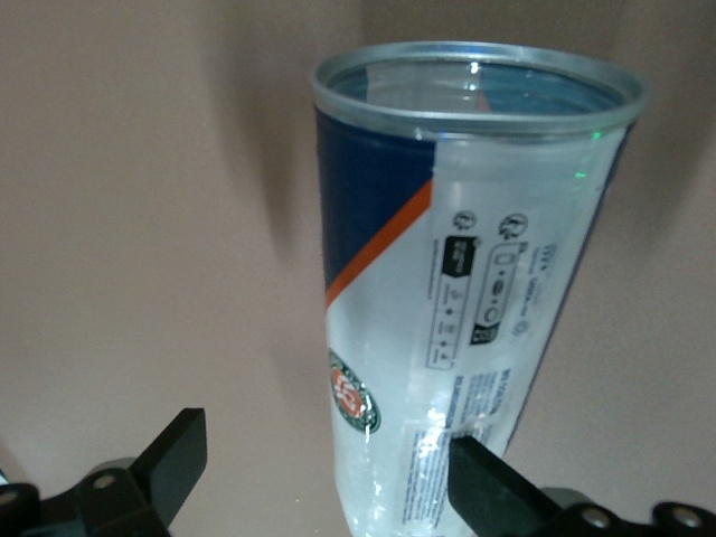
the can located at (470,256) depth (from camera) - 0.09m
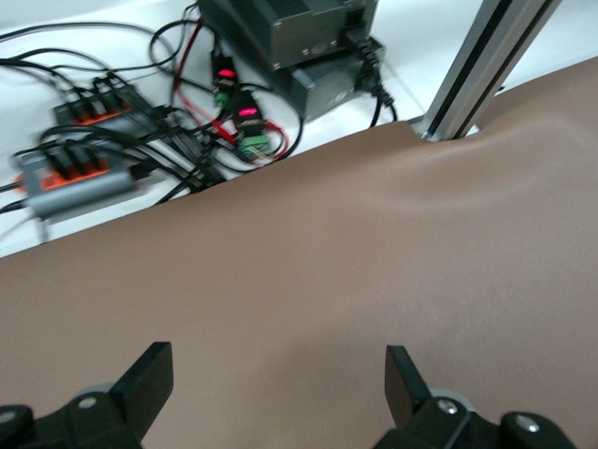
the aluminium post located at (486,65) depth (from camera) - 0.32m
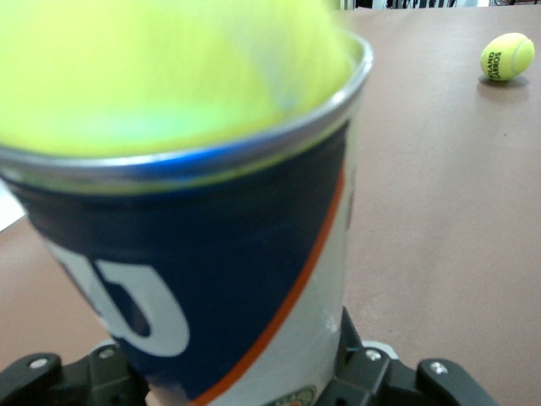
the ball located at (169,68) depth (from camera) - 0.08m
